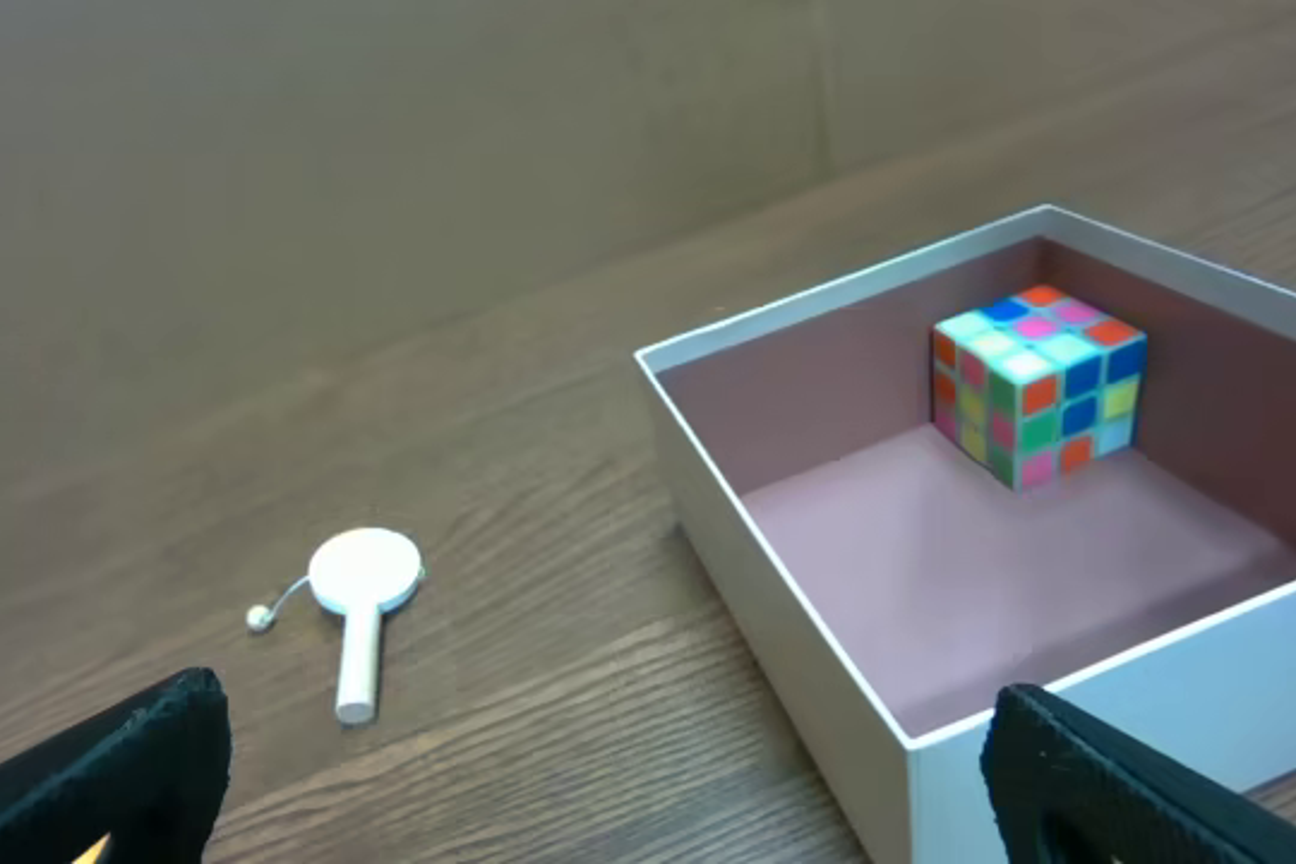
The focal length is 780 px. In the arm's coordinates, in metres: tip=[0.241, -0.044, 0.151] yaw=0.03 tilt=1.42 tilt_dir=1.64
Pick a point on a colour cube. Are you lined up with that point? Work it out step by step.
Colour cube: pixel (1040, 382)
Where the gripper would land if lowered straight down: below the picture
Offset right in the picture ≈ 0.142 m
Offset up in the picture ≈ 0.196 m
Picture right, in the arm's axes = (cos(yaw), sin(yaw)) = (cos(0.03), sin(0.03)) = (1.000, 0.030)
Picture up, in the arm's axes = (-sin(yaw), cos(yaw)) = (-0.030, 1.000)
Move = offset right × picture right + offset up × picture up = 0.142 × (1.000, 0.030) + 0.196 × (-0.030, 1.000) = (0.136, 0.200) m
Target = tip + move = (0.241, -0.044) + (0.136, 0.200) = (0.377, 0.156) m
Length of the move = √(0.136² + 0.200²) = 0.242 m
Lined up (within 0.02 m)? 0.242 ≥ 0.02, so no
